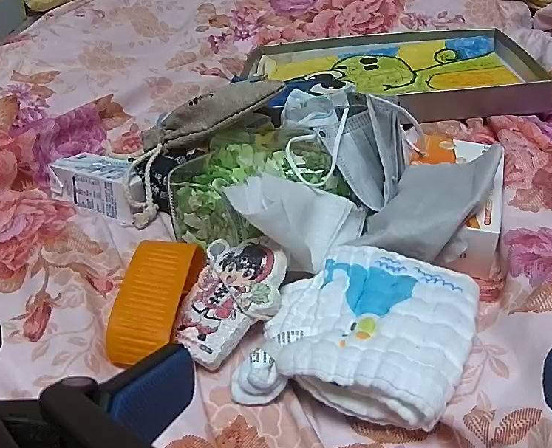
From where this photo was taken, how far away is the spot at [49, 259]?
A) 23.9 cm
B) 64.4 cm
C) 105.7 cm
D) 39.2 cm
D
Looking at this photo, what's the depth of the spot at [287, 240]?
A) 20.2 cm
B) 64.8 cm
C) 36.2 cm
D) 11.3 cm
C
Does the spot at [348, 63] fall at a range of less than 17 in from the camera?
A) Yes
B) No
B
